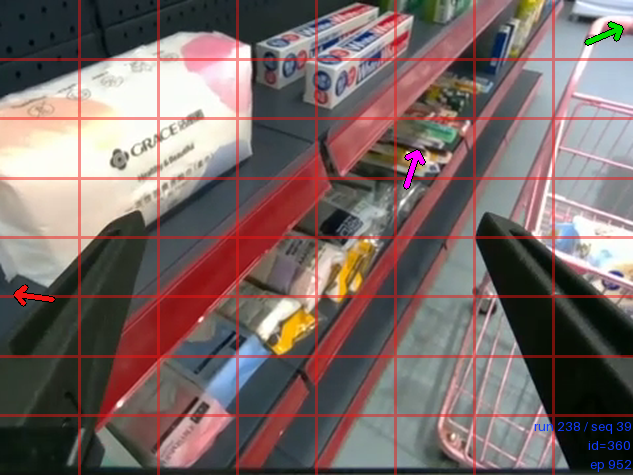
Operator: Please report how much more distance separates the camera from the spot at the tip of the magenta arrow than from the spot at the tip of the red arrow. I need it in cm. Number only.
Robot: 86.2
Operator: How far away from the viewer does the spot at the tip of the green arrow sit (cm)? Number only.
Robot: 88.5
